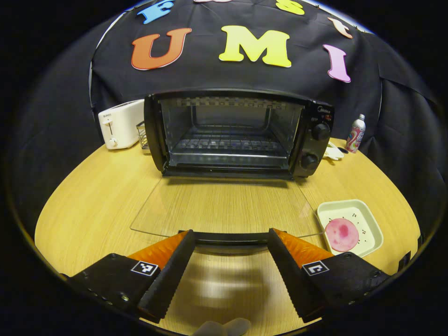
What's the distance from my viewpoint to the white toaster @ (119, 124)?
A) 0.34 m
B) 0.55 m
Answer: A
The spray can @ (356, 133) — depth?
A) 0.19 m
B) 0.10 m
C) 0.38 m
D) 0.77 m
Answer: C
i need the depth for the black electric oven @ (238, 132)
A) 1.13 m
B) 0.67 m
C) 0.40 m
D) 1.89 m
Answer: C
Which is the more distant of the dark handle @ (231, 238) and pixel (249, 168)?
A) pixel (249, 168)
B) the dark handle @ (231, 238)
Answer: A
